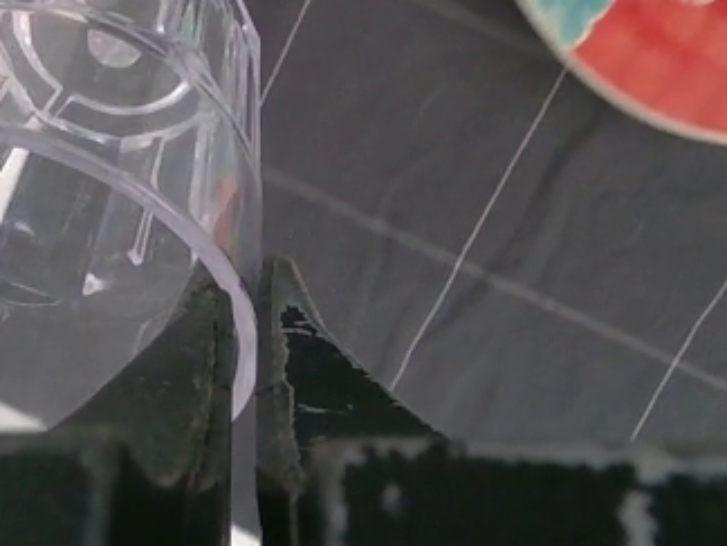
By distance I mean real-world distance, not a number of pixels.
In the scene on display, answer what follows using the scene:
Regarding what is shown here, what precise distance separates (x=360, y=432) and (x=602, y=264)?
29.1 centimetres

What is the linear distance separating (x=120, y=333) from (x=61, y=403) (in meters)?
0.017

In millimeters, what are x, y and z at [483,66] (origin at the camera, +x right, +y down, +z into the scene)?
(45, -77, 327)

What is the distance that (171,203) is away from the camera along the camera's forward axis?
4.63 inches

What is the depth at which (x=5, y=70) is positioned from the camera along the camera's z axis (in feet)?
0.392

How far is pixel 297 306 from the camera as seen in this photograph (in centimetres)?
11.9

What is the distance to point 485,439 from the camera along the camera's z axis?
1.257ft

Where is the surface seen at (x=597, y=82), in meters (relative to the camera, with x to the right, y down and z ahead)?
(0.080, -0.066, 0.303)

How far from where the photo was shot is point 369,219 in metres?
0.351

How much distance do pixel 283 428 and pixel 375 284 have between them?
281 millimetres

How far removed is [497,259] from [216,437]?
0.285 metres

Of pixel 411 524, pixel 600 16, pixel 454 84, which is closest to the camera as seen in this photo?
pixel 411 524

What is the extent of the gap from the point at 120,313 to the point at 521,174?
21.3 cm

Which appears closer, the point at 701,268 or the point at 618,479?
the point at 618,479

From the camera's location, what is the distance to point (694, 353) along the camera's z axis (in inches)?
14.50

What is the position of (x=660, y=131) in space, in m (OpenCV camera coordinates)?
(0.110, -0.053, 0.336)

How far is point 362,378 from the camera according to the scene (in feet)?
0.313

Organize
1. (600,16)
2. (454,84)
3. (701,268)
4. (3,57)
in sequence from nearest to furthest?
(3,57) < (600,16) < (454,84) < (701,268)

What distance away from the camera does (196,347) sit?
0.334 feet

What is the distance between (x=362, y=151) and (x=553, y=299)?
96mm

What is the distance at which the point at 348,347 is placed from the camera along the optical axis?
1.217 feet

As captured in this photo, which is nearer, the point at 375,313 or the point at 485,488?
the point at 485,488

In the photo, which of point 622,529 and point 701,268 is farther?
point 701,268
